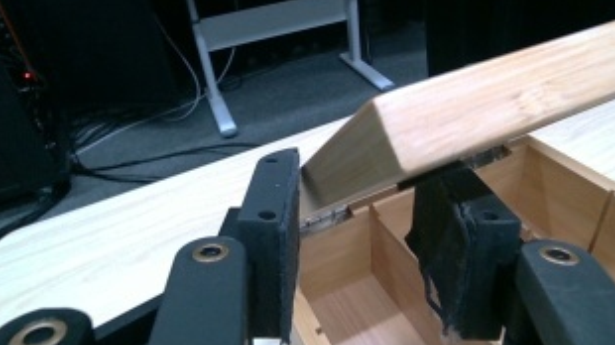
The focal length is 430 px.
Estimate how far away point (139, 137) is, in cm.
195.9
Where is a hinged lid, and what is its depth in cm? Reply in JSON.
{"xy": [534, 92], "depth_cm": 7.6}
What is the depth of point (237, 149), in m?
1.785
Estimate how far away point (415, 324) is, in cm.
28.6
